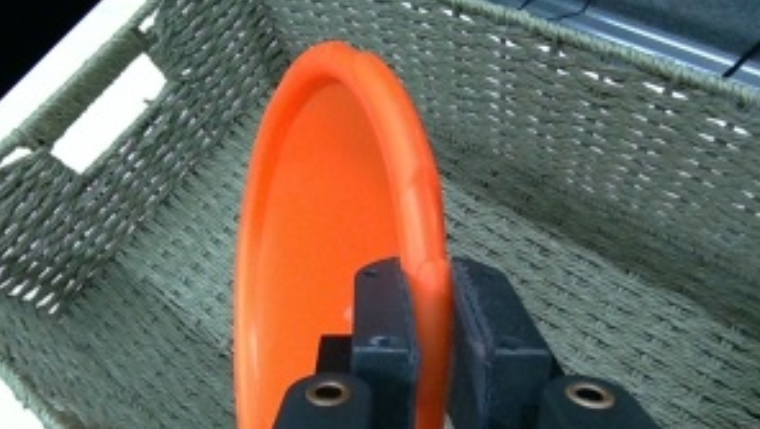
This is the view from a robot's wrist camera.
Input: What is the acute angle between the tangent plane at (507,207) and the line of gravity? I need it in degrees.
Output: Roughly 88 degrees
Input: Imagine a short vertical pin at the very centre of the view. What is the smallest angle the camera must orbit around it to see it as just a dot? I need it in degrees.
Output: Roughly 31 degrees
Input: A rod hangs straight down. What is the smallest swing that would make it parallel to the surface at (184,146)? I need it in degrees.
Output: Roughly 2 degrees
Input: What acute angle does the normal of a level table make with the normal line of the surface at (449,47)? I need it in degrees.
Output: Roughly 88 degrees
